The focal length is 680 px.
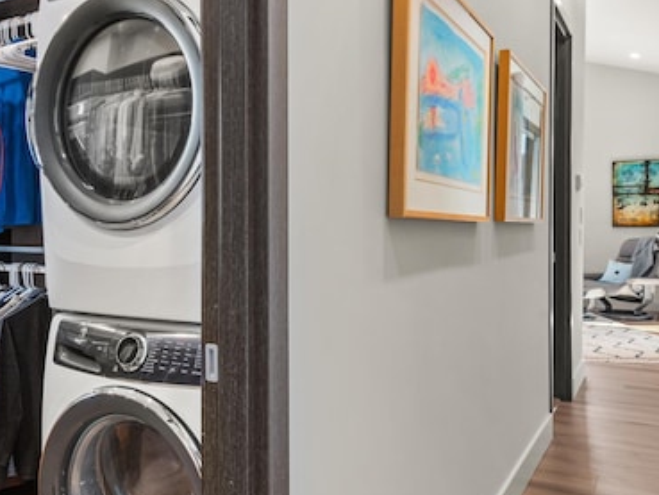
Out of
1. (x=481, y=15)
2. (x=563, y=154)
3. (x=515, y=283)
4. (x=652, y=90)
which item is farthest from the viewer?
(x=652, y=90)

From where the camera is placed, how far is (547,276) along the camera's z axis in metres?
3.36

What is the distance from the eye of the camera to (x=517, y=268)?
2.71m

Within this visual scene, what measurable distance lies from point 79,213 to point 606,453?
2.83m

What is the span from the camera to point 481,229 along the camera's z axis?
2.16 metres

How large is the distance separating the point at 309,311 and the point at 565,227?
3478 millimetres

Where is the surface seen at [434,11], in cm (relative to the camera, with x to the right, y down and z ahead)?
(24, -54, 158)

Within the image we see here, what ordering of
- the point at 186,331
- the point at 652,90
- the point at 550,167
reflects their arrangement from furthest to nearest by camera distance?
the point at 652,90 > the point at 550,167 > the point at 186,331

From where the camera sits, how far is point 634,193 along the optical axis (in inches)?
356

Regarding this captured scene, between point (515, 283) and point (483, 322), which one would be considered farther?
point (515, 283)

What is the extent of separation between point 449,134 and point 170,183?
70 cm

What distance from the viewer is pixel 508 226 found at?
253 centimetres

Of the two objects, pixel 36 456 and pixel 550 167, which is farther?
pixel 550 167

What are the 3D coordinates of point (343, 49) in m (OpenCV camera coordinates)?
(0.02, -0.36, 1.23)

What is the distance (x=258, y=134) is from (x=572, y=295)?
379 cm

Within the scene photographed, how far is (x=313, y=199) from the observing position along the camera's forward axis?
1.13m

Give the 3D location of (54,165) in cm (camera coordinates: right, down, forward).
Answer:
(-70, -21, 165)

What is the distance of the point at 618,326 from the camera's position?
7.61 m

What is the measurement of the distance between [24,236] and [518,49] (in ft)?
6.95

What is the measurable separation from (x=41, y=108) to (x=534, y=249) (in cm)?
218

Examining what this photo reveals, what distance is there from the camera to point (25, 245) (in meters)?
2.64

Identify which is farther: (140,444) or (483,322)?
(483,322)

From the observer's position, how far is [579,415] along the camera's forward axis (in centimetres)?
406
